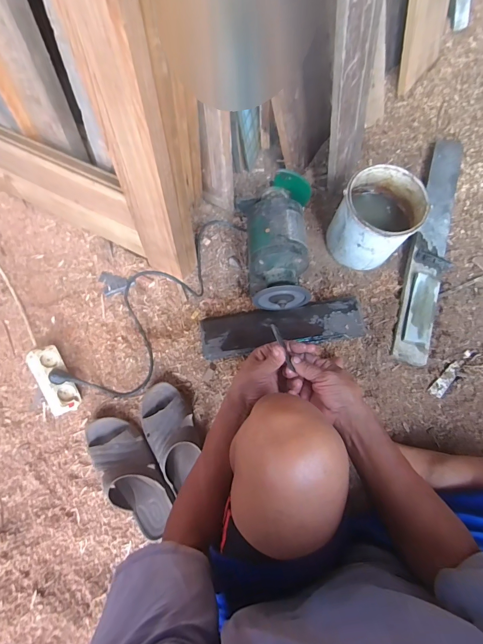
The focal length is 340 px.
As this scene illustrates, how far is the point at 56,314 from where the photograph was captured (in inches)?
34.18

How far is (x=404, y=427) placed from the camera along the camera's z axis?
75.1 centimetres

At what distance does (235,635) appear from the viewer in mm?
286

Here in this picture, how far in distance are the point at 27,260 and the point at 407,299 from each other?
0.981m

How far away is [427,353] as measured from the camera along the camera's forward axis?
769 millimetres

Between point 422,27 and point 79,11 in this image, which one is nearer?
point 79,11

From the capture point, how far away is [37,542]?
2.329 feet

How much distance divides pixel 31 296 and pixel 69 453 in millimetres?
410

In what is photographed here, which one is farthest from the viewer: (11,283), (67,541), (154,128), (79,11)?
(11,283)

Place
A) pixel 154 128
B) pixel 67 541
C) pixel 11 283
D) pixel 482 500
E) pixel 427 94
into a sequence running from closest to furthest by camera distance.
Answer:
pixel 154 128, pixel 482 500, pixel 67 541, pixel 11 283, pixel 427 94

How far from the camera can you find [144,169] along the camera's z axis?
1.908 feet

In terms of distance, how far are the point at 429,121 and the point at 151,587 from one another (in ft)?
4.151

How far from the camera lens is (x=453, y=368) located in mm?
785

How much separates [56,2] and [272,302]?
0.546 meters

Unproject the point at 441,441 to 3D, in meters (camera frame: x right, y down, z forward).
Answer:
(0.433, 0.260, 0.739)

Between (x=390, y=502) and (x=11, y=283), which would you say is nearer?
(x=390, y=502)

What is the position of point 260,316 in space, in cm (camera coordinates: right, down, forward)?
(4.4, -1.3, 81.5)

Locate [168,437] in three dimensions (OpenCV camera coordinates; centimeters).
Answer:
(-15.5, 24.3, 72.1)

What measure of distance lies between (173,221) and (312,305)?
36.7 centimetres

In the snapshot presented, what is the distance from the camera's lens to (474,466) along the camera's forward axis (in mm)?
619

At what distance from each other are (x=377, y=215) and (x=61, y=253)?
82.3 cm

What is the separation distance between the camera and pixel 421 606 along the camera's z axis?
0.307 meters

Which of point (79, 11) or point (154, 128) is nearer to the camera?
point (79, 11)
